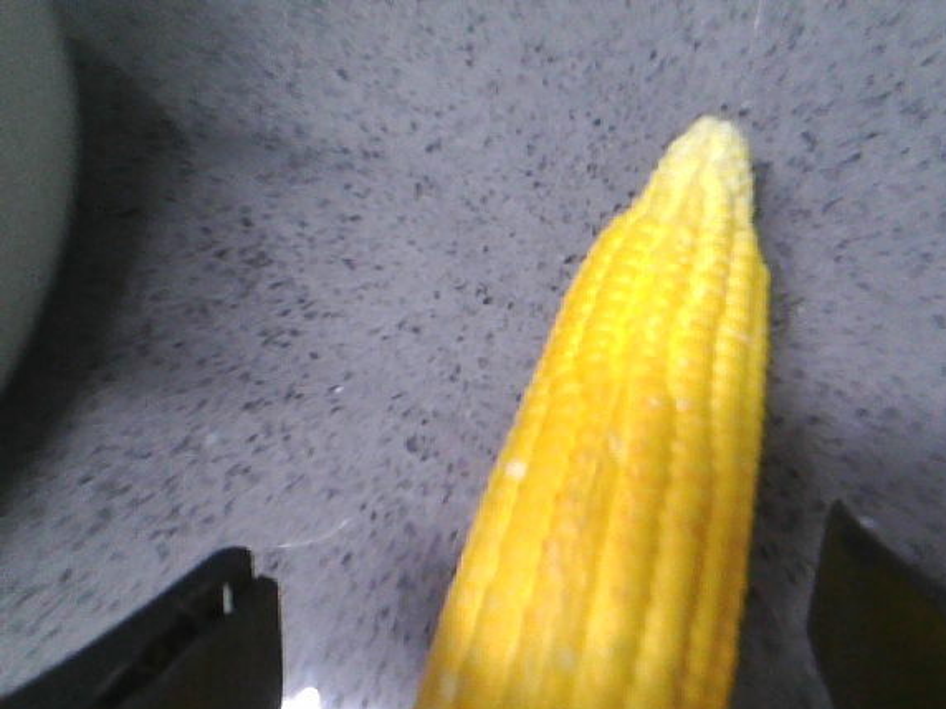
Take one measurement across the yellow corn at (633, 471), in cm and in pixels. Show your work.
Physical size ≈ 4.4 cm
Opposite edges: (506, 446), (753, 495)
Apparent size = √((753 - 506)² + (495 - 446)²) = 252 px
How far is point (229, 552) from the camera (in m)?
0.111
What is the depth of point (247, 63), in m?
0.237
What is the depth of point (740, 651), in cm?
16.5
